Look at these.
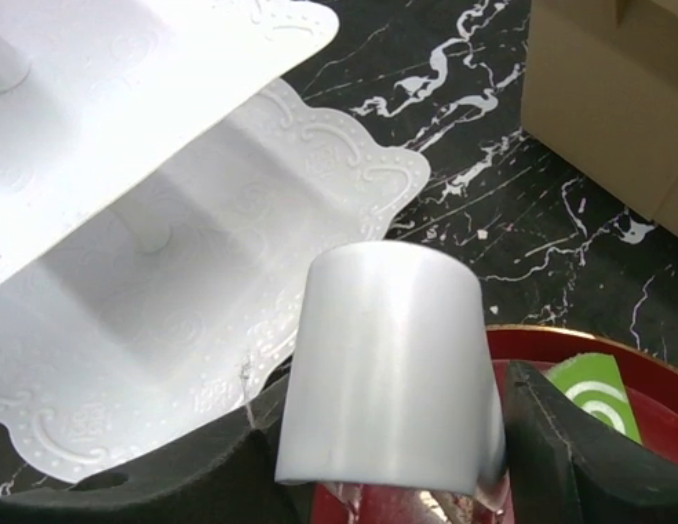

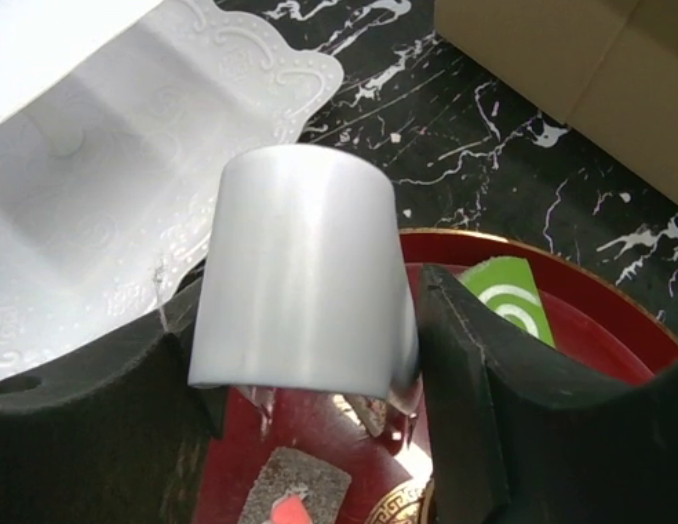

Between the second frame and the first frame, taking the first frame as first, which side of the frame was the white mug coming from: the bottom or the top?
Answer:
the bottom
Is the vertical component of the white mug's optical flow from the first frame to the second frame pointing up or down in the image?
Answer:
up
